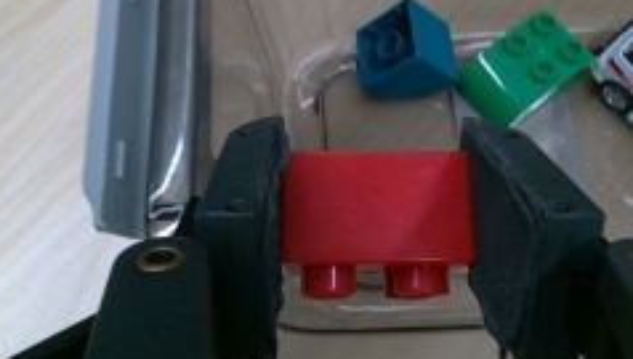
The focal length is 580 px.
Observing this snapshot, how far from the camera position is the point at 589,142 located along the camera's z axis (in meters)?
0.25

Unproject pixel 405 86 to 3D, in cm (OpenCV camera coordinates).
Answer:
(3.9, -4.1, 25.1)

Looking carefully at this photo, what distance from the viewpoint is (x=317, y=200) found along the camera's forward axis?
97mm

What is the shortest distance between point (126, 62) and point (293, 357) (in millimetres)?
92

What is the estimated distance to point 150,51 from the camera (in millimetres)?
163

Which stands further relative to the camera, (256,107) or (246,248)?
(256,107)

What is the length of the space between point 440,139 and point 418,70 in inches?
1.38

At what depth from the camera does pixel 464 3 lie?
278mm

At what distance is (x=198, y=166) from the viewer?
0.13 meters

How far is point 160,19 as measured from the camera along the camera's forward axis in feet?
0.46

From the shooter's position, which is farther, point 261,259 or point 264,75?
point 264,75

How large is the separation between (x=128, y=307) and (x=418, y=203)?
0.05 m

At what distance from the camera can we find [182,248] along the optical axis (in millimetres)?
74

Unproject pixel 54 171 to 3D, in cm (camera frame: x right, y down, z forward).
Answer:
(-11.9, -0.4, 26.5)

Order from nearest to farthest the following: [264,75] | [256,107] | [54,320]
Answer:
[256,107] < [264,75] < [54,320]

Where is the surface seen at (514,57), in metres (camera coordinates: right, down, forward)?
(0.084, -0.052, 0.241)

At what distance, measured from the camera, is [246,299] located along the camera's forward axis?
78 mm

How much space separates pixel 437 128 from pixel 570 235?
0.19 m

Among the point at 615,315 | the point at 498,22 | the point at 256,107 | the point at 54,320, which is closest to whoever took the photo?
the point at 615,315

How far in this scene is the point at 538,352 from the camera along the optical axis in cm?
8.0

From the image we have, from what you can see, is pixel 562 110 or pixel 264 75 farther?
pixel 562 110

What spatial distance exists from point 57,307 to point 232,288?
19.9 cm

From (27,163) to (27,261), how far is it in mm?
46
